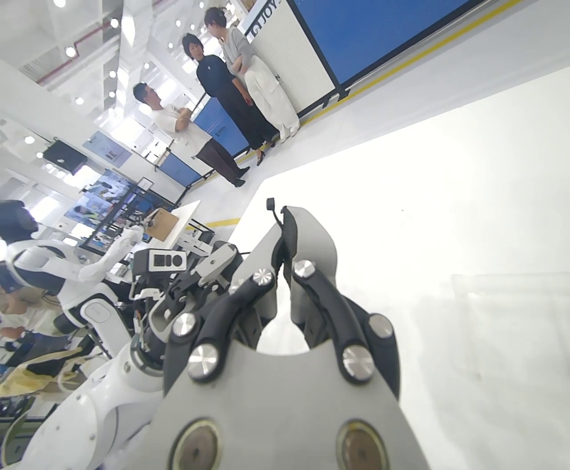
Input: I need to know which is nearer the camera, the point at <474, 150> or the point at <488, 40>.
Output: The point at <474, 150>
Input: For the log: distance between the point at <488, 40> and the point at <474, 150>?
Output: 1.8 metres
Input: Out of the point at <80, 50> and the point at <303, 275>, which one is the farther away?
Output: The point at <80, 50>
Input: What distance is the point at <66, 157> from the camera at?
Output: 3.2 metres
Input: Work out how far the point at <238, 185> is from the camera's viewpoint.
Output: 2.9 metres
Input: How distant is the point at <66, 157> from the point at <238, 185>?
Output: 2.9 metres
